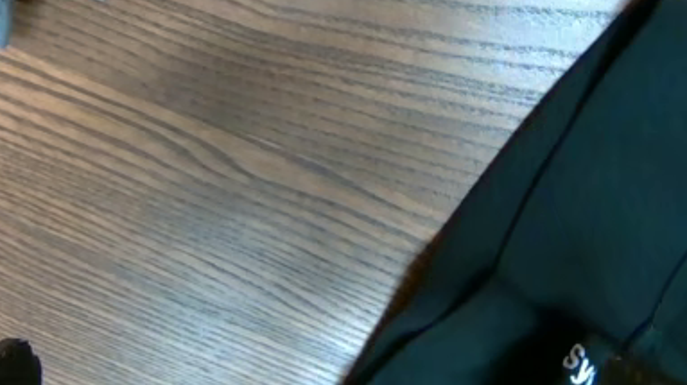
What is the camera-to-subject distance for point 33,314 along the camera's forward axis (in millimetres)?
256

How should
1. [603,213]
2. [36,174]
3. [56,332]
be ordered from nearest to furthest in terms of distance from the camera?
[603,213] < [36,174] < [56,332]

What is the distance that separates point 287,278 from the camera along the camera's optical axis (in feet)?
0.788

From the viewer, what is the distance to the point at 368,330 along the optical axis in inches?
9.61

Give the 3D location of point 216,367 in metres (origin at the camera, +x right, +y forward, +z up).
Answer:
(-0.056, 0.256, -0.077)

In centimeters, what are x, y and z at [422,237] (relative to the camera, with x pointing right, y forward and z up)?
(3.0, 23.0, -1.7)

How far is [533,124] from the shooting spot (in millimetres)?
212

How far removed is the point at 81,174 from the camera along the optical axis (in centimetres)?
23.5

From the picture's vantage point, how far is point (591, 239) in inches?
8.59

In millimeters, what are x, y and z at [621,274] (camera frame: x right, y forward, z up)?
(102, 220, -30)

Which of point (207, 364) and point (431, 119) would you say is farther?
point (207, 364)

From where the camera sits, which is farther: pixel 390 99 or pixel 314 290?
pixel 314 290

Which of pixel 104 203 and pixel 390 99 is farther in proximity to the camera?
pixel 104 203

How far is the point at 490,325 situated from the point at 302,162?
94mm

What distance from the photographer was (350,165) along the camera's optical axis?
0.224m

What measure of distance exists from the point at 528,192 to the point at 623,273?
0.151 feet

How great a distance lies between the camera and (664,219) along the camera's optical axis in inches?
8.36

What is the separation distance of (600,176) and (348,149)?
0.299 feet

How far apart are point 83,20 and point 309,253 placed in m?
0.126

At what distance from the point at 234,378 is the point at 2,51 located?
16.6cm

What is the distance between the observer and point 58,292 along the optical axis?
25.2 centimetres

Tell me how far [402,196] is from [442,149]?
23 millimetres

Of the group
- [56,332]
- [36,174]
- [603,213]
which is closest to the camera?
[603,213]
